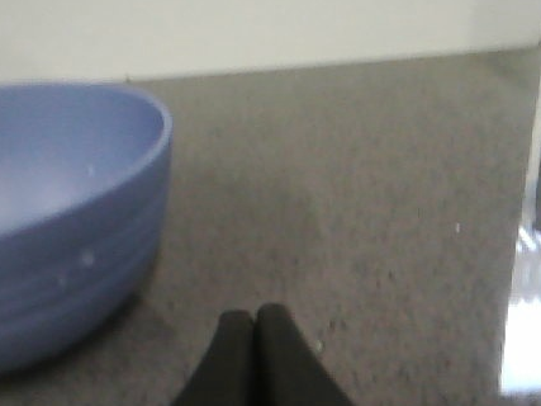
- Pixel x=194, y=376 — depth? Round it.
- Around 0.09 m.
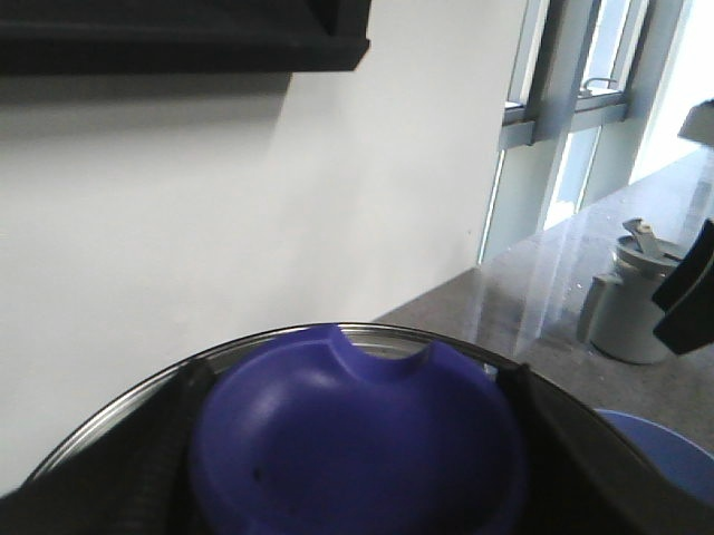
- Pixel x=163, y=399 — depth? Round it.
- Around 0.09 m.
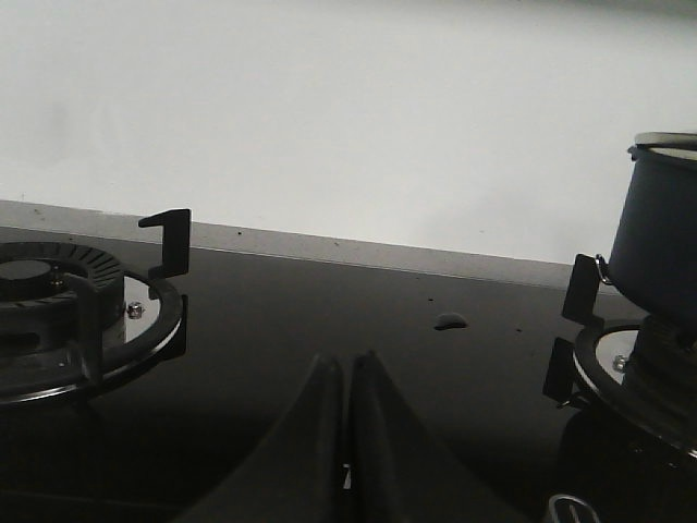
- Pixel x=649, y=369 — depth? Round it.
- Around 0.32 m.
